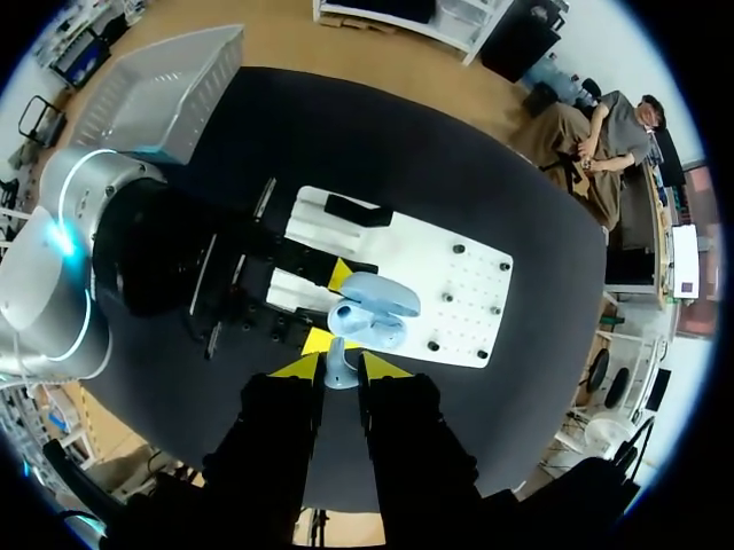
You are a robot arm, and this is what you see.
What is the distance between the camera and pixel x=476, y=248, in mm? 282 mm
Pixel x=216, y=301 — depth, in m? 0.136 m
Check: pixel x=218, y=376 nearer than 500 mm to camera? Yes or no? yes
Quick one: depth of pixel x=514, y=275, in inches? 11.5 in
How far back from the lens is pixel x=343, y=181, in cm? 27.2 cm
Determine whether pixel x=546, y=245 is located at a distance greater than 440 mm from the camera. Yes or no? no
